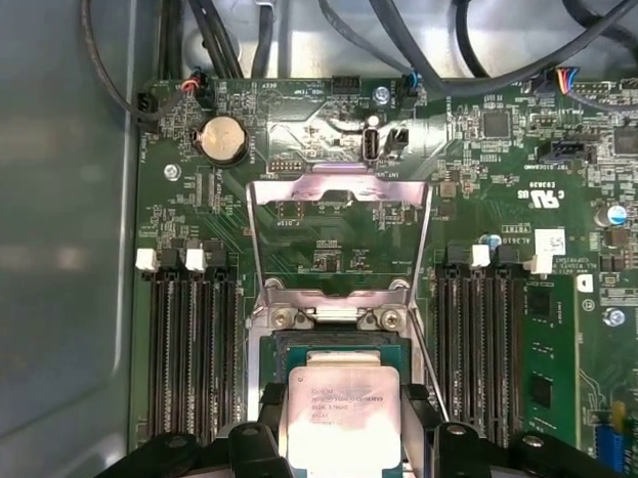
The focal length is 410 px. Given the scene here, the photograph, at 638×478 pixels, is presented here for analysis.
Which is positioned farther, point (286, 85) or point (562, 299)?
point (286, 85)

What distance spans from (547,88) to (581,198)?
51mm

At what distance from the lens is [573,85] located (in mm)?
183

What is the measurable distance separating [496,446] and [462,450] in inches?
0.70

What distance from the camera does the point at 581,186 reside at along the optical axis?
179 millimetres

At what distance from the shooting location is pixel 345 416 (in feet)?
0.51

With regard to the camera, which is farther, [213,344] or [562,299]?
[213,344]

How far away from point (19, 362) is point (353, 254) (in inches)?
4.86

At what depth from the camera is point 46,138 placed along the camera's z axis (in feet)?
0.42

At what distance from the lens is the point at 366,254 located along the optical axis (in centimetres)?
17.9

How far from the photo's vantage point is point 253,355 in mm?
174

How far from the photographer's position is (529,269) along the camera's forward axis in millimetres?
162

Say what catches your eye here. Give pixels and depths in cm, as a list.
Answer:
- cpu [338, 423]: 15.4 cm
- cover [338, 180]: 13.3 cm

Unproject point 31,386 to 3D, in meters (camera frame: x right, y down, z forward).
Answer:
(-0.088, 0.045, 0.122)

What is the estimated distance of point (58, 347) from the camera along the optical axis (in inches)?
5.32

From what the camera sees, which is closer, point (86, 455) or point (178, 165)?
point (86, 455)

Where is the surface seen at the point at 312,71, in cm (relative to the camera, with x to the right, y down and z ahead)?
(-0.3, -8.3, 20.1)

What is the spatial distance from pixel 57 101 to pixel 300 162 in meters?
0.09
